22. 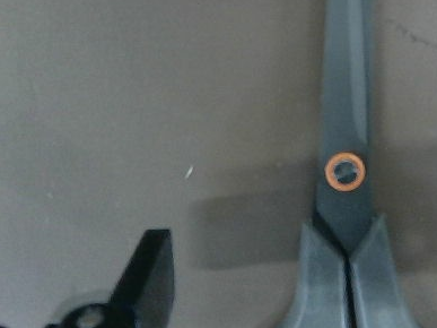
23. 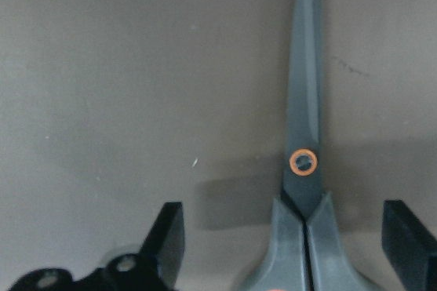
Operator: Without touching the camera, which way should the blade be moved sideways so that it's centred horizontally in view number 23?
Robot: left
